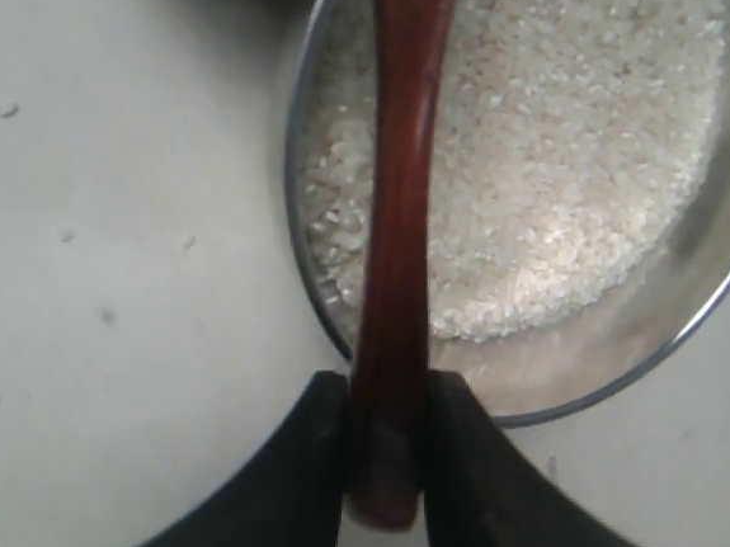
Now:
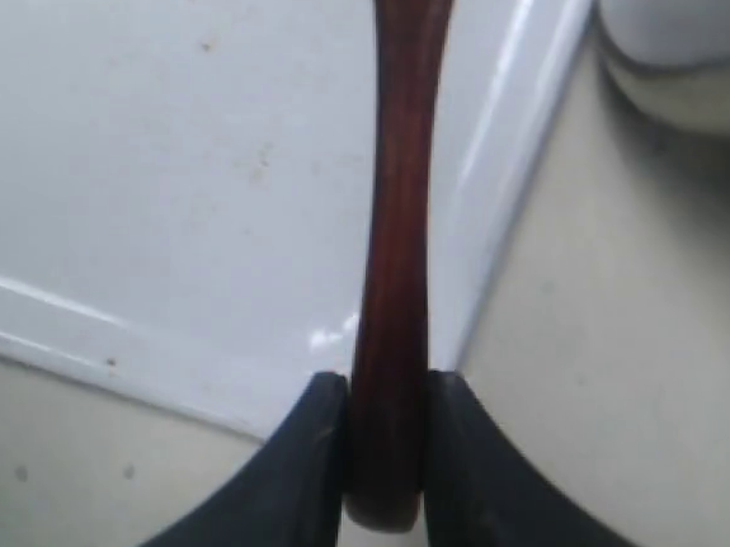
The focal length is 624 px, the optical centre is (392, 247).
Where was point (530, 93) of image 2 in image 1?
out of view
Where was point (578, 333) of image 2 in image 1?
[57, 176]
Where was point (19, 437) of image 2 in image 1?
out of view
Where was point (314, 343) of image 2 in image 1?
out of view
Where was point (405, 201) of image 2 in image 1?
moved
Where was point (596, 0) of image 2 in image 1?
out of view
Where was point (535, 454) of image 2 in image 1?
[0, 334]
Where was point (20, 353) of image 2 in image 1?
out of view
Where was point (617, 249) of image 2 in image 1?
[112, 64]
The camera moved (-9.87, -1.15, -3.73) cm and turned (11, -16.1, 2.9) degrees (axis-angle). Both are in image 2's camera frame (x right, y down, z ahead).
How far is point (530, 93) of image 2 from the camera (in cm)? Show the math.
Same point in image 1: out of view, so can't triangulate
Depth ≈ 19.7 cm
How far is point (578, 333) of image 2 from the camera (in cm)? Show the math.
Same point in image 1: (57, 176)
Lens distortion: small
Without the rotation = (57, 176) rotated by (-11, 16.1, -2.9) degrees = (259, 309)
Parallax in x = 259 - 578 = -319 px
Pixels from centre = 259 - 392 = -133 px
Depth = (focal length × move right - pixels from centre × move ahead) / parallax = (624 × (-9.87) - (-133) × (-3.73)) / (-319) = (-6158.88 - 496.09) / (-319) = -6654.97 / (-319) = 20.9 cm
